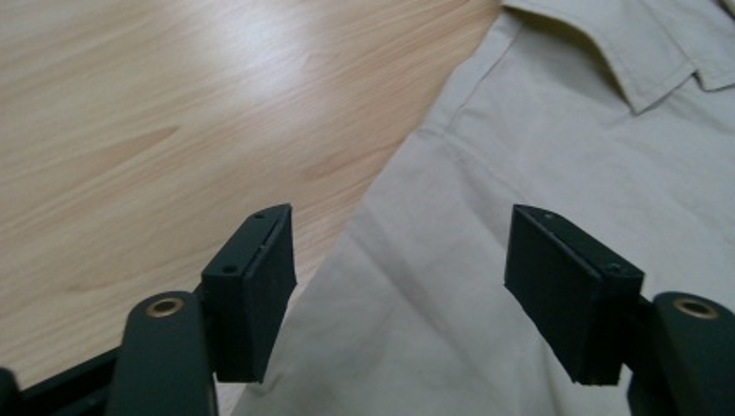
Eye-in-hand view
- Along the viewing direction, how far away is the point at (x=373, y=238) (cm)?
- about 13.7 cm
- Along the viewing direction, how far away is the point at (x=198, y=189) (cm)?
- about 14.7 cm
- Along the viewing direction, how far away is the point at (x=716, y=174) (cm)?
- about 15.3 cm
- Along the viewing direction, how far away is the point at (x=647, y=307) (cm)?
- about 6.6 cm
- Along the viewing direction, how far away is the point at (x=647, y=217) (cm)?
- about 14.2 cm
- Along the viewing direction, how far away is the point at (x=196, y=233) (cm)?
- about 13.8 cm
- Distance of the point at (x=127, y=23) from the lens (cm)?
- about 19.8 cm
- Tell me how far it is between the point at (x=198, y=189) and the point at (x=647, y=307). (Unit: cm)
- about 14.4 cm
